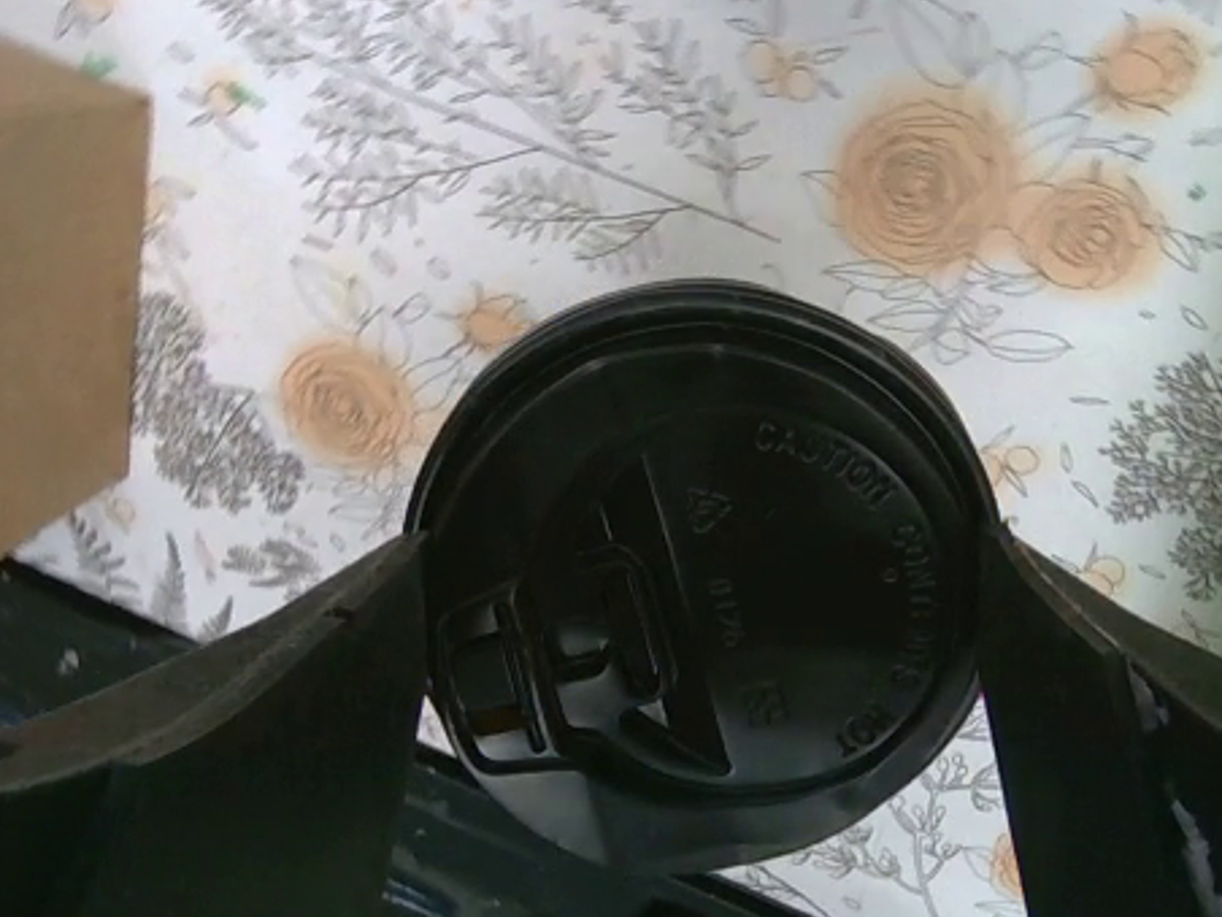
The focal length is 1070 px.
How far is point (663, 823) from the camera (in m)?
0.156
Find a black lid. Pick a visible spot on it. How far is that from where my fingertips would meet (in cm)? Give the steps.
Where the fingertips would meet: pixel (707, 559), depth: about 14.9 cm
Black lid: pixel (706, 507), depth: about 14.6 cm
Ahead = object depth - fingertip depth = 14.6 - 14.9 = -0.3 cm
Right of the fingertips: about 0.0 cm
Down from the fingertips: about -0.8 cm
Distance = sqrt(ahead^2 + right^2 + down^2) = sqrt((-0.3)^2 + 0.0^2 + (-0.8)^2) = 0.9 cm
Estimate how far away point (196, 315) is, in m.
0.301
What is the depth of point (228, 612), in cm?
34.5
